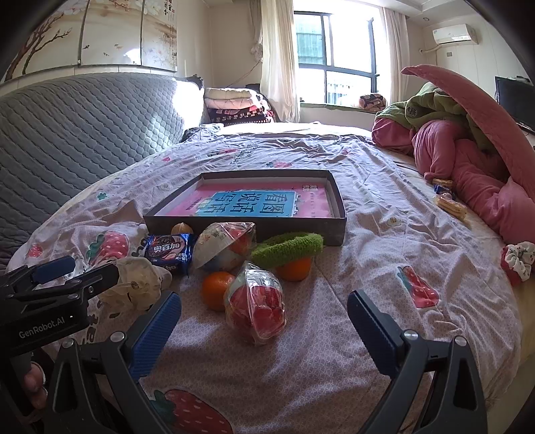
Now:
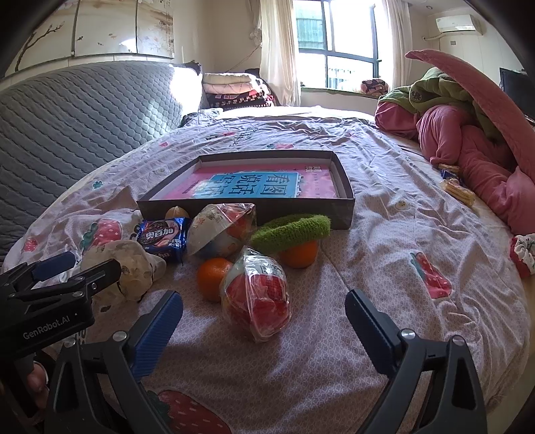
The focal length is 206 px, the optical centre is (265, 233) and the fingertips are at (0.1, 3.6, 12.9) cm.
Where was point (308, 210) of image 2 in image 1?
[303, 228]
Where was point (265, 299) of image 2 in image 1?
[264, 306]
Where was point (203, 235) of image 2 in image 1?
[208, 251]
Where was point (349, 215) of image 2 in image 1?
[341, 232]
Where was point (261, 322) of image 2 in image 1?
[260, 326]
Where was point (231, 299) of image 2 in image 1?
[234, 307]
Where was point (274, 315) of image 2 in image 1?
[271, 321]
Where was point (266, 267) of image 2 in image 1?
[265, 280]
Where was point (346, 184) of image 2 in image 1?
[340, 203]
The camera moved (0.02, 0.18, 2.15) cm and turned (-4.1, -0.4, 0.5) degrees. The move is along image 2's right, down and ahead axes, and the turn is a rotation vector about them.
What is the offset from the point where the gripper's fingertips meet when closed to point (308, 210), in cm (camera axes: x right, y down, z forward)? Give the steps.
In image 1: (303, 228)
Lens distortion: small
Corrected for the turn = (303, 228) rotated by (4.1, 0.4, -0.5) degrees = (305, 213)
Shift in x = 305 − 308 = -3 px, too small to triangulate
Depth ≈ 22.3 cm
Right of the camera ≈ 4.8 cm
Down from the camera ≈ -2.6 cm
From the fingertips = (right, down, depth) − fingertips = (4.8, -2.6, 22.3) − (0.1, 3.6, 12.9) = (4.7, -6.2, 9.4) cm
Between the fingers? no
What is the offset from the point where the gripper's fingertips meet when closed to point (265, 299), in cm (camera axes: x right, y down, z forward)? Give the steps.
In image 1: (264, 306)
Lens distortion: small
Corrected for the turn = (264, 306) rotated by (4.1, 0.4, -0.5) degrees = (266, 290)
Shift in y = 290 − 299 = -9 px, too small to triangulate
Depth ≈ 11.6 cm
Right of the camera = (x − centre x) × depth ÷ focal length = (265 − 265) × 11.6 ÷ 206 = 0.0 cm
Down from the camera = (y − centre y) × depth ÷ focal length = (299 − 233) × 11.6 ÷ 206 = 3.7 cm
From the fingertips = (right, down, depth) − fingertips = (0.0, 3.7, 11.6) − (0.1, 3.6, 12.9) = (-0.1, 0.1, -1.3) cm
Between the fingers? yes
